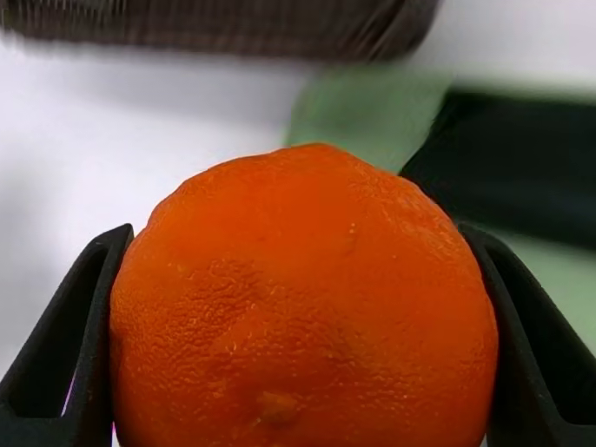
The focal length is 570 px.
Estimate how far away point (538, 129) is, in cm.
26.4
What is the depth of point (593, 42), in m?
0.28
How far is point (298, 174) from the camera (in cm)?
9.3
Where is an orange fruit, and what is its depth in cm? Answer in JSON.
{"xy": [304, 348], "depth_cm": 7.7}
